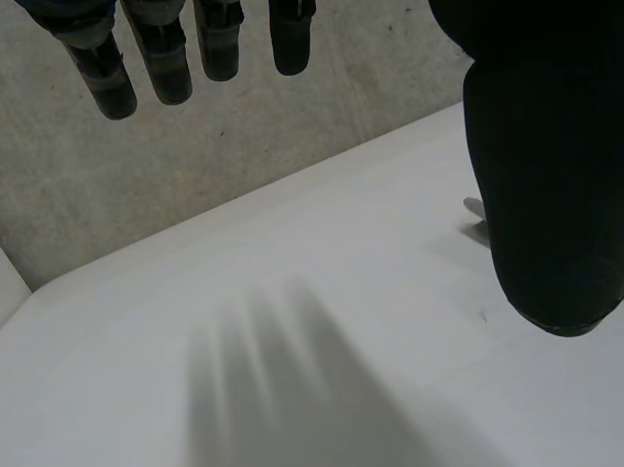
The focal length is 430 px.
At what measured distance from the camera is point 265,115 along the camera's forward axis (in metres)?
0.670

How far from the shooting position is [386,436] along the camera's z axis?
17.0 centimetres

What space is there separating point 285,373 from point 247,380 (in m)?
0.023

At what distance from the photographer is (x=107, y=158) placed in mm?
627

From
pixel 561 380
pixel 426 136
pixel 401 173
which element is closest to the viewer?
pixel 561 380

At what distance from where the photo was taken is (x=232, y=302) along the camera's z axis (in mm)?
338

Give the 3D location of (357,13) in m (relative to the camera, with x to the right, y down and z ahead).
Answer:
(0.069, -0.338, 0.665)

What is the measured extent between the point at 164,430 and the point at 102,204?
50.2 cm

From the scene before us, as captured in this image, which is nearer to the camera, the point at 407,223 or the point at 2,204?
the point at 407,223

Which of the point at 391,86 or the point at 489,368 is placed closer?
the point at 489,368

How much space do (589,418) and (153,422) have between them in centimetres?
20.6

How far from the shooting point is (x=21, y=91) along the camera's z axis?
578 mm

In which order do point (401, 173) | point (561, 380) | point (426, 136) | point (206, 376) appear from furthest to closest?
point (426, 136) → point (401, 173) → point (206, 376) → point (561, 380)

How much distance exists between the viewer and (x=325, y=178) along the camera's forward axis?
595mm

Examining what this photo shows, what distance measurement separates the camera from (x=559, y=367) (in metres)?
0.169

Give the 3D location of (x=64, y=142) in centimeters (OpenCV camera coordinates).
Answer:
(-35.2, -13.0, 60.7)

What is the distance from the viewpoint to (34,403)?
1.003 ft

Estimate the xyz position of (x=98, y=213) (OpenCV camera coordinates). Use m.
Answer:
(-0.321, -0.030, 0.644)

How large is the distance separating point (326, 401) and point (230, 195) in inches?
20.65

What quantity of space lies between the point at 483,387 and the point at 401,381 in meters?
0.036

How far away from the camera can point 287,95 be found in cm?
67.1

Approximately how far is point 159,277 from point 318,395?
12.23 inches

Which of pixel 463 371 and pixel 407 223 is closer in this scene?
pixel 463 371
